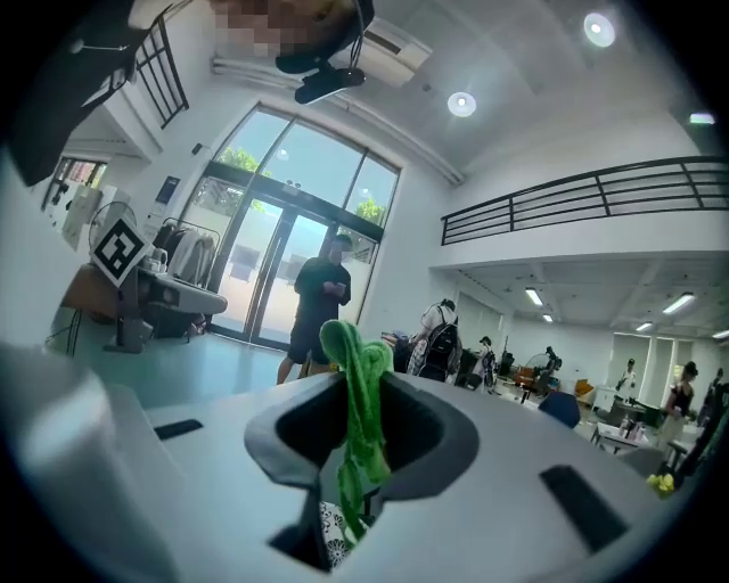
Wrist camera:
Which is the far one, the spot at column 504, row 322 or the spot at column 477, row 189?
spot at column 504, row 322
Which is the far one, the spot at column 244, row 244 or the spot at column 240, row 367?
spot at column 244, row 244
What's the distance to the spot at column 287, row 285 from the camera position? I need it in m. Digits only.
2.68
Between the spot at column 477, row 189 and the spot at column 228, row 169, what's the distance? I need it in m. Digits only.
4.69
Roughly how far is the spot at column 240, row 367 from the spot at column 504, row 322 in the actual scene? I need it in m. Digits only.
6.94
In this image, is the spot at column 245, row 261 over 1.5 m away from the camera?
yes
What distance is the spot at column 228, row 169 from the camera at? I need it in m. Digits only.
2.03
